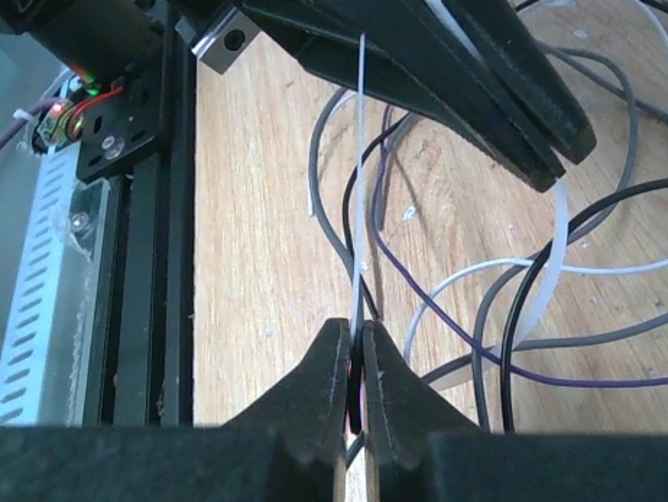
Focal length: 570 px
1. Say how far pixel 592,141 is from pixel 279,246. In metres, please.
~0.181 metres
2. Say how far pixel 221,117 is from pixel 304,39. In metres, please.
~0.200 metres
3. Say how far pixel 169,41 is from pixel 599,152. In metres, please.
~0.299 metres
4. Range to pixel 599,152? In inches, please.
~8.1 inches
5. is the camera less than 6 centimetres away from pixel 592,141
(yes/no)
no
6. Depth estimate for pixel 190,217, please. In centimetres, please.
~30.9 centimetres
